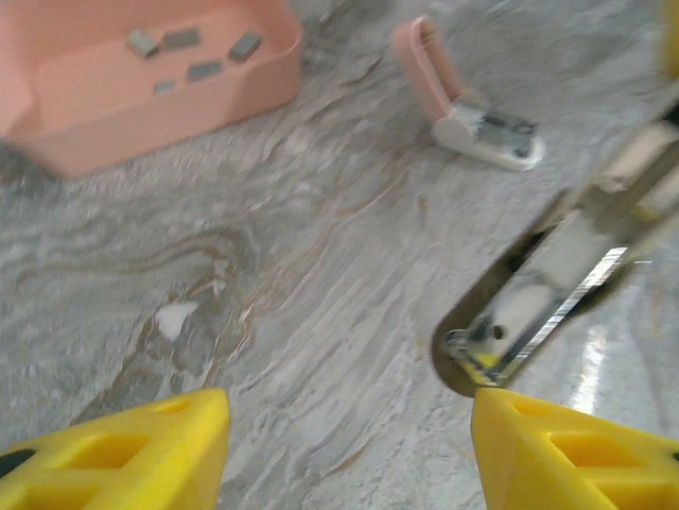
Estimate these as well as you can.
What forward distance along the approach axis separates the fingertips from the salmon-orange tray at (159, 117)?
The salmon-orange tray at (159, 117): 18.2 centimetres.
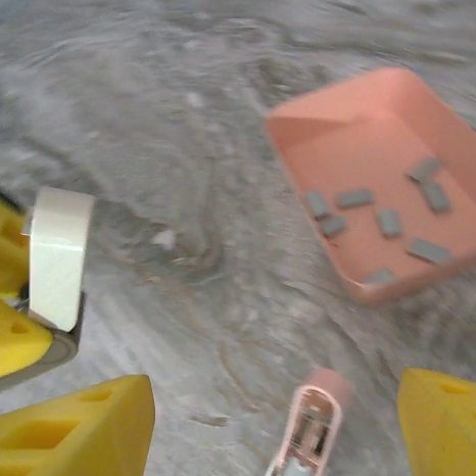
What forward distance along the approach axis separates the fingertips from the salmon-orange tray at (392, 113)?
The salmon-orange tray at (392, 113): 30.4 centimetres.
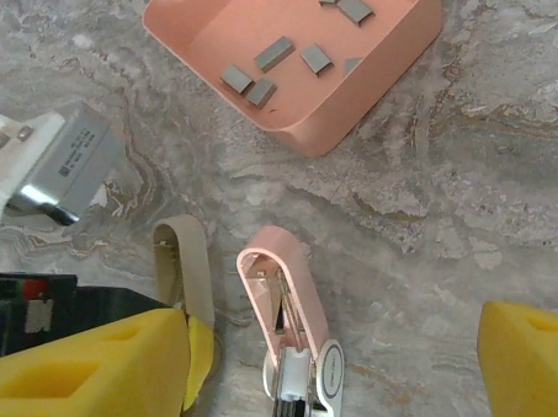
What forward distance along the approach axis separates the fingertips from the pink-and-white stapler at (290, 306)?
The pink-and-white stapler at (290, 306): 8.1 centimetres.
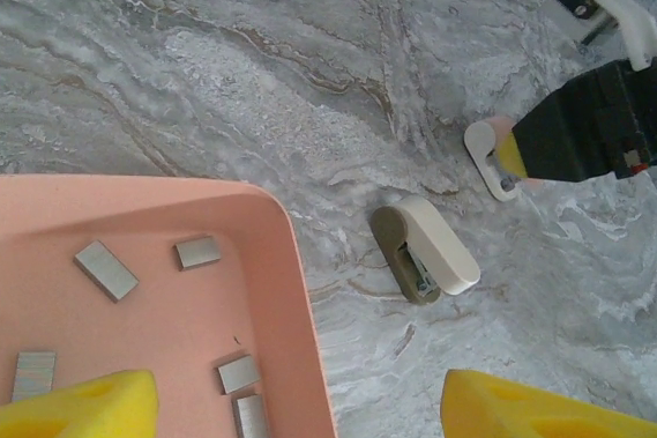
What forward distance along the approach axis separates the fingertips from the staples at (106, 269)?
The staples at (106, 269): 9.4 centimetres.
